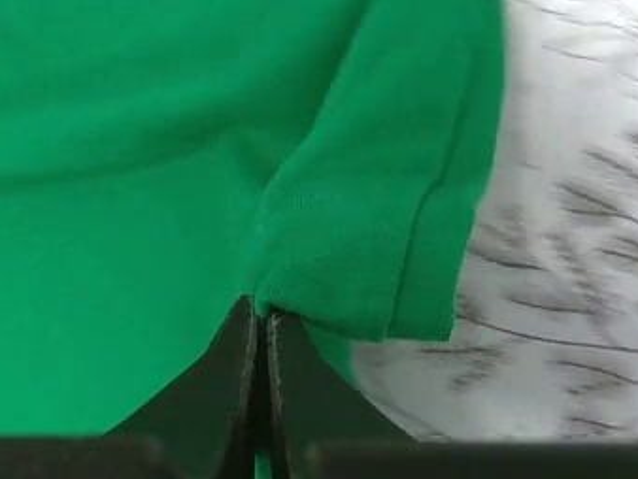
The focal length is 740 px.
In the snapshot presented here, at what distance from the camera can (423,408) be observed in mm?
202

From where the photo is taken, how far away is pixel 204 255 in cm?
21.0

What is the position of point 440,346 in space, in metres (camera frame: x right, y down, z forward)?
(0.032, 0.028, 0.198)

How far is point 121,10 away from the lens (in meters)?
0.205

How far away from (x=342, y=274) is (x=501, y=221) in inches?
1.94

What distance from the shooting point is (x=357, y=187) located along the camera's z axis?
16.9cm

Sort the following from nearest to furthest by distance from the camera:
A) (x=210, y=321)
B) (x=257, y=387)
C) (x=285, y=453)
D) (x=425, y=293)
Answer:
(x=285, y=453) < (x=257, y=387) < (x=425, y=293) < (x=210, y=321)

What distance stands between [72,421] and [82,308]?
3.8 centimetres

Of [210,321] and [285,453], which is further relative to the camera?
[210,321]

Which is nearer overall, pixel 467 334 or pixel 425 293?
pixel 425 293

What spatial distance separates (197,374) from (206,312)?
111mm

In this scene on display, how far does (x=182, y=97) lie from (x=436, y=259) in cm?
8.5

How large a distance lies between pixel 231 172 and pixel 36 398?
0.099 meters

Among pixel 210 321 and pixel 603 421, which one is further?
pixel 210 321

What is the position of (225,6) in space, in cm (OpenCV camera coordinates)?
(-2.5, -6.3, 19.6)

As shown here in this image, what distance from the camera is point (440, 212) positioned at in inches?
6.63

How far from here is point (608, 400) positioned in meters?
0.188

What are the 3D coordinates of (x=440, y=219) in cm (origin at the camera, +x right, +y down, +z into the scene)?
(2.7, -0.5, 16.8)

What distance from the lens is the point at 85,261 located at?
22.1 cm

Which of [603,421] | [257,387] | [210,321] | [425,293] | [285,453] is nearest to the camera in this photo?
[285,453]

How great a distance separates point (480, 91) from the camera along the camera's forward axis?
0.574 feet

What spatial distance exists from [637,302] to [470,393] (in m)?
0.047

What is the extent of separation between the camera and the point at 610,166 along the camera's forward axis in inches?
7.05
